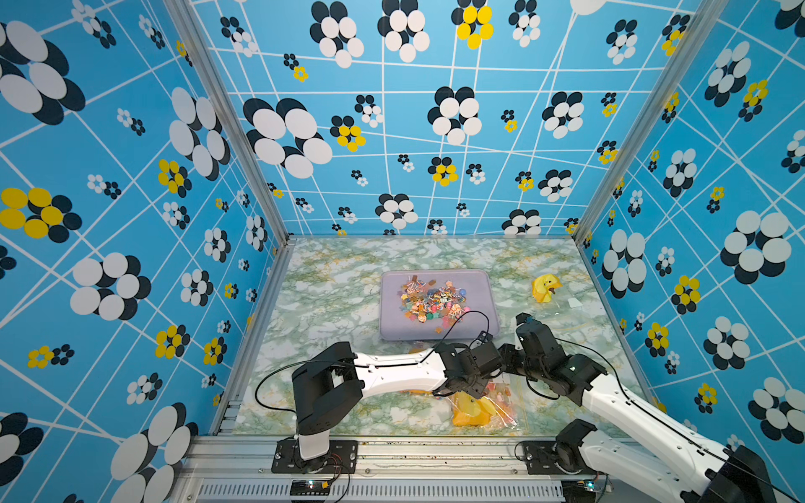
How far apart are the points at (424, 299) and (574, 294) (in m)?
0.519
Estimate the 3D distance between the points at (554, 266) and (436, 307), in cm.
48.5
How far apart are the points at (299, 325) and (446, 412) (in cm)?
52.2
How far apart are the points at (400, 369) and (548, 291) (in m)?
0.675
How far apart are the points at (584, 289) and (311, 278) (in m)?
0.960
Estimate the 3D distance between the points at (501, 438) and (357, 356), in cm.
53.8
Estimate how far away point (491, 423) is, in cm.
80.3
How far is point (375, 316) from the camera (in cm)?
100.5
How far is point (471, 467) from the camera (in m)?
0.741
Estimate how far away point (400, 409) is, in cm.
82.8
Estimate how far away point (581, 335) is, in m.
0.962
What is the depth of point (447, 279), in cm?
108.9
